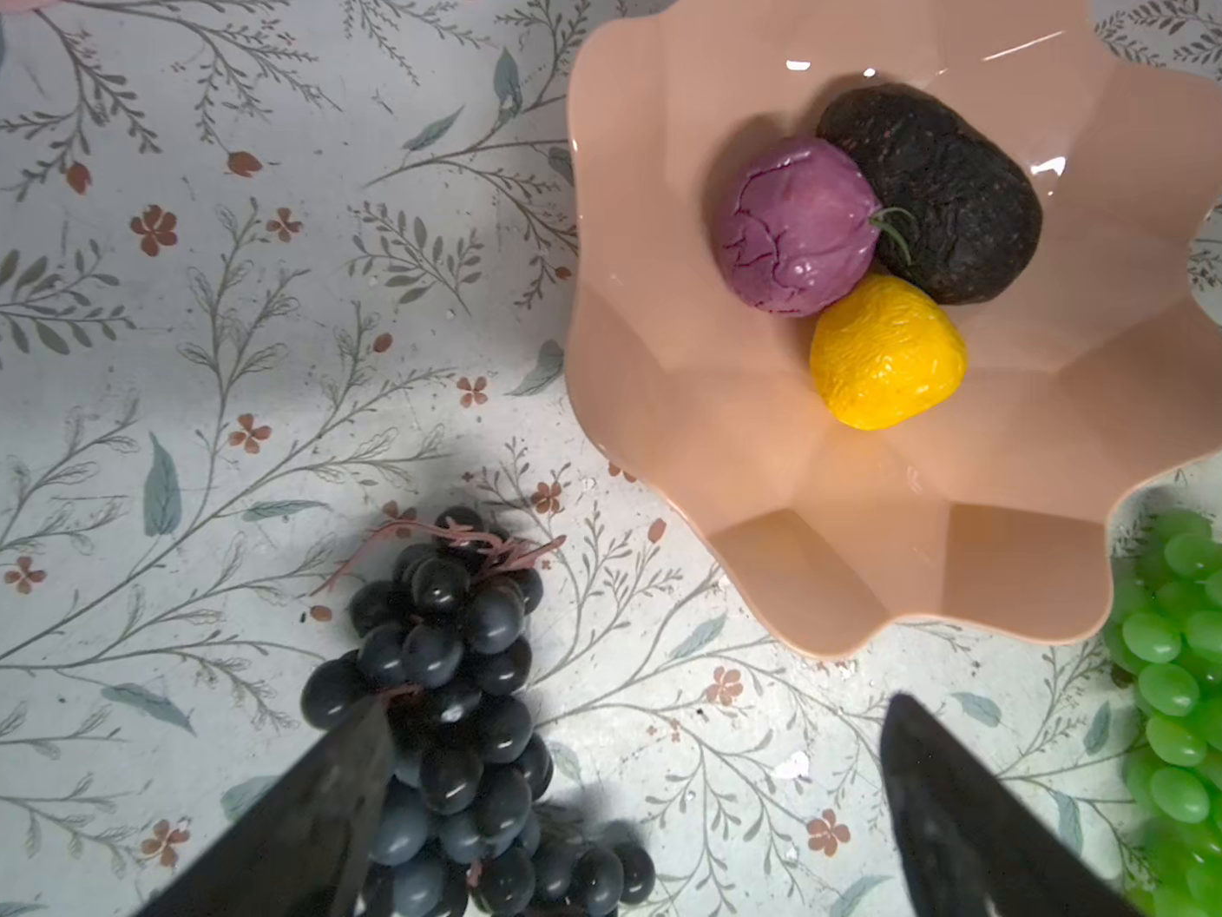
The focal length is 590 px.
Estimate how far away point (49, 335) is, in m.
0.213
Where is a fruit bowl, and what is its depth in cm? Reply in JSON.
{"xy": [940, 517], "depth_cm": 22.8}
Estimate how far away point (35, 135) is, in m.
0.214
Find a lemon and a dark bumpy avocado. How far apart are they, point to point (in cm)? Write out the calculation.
Lemon: at (888, 350), depth ≈ 20.0 cm
Dark bumpy avocado: at (969, 220), depth ≈ 20.1 cm
Gap in the image plane ≈ 5.1 cm
Depth gap = 20.1 - 20.0 = 0.1 cm
Straight-line distance = sqrt(gap in the image plane^2 + depth gap^2) = sqrt(5.1^2 + 0.1^2) = 5.1 cm
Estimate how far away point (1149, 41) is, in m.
0.284
